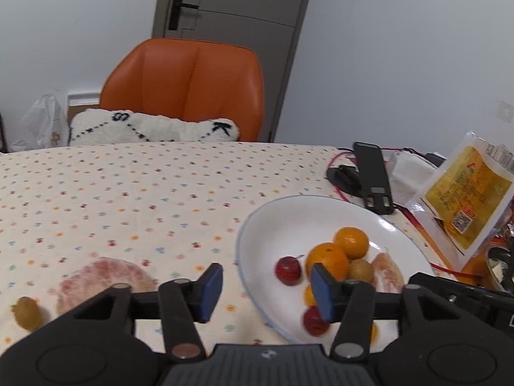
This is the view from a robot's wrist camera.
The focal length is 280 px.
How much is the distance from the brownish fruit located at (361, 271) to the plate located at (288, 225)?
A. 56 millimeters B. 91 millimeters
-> B
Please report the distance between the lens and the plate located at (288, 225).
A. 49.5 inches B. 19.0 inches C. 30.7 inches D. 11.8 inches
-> D
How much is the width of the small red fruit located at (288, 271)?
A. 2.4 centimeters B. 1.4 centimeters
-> A
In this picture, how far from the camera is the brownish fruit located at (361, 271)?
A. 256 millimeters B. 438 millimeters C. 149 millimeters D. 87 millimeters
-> A
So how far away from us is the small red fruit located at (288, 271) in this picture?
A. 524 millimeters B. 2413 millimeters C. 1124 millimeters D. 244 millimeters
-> D
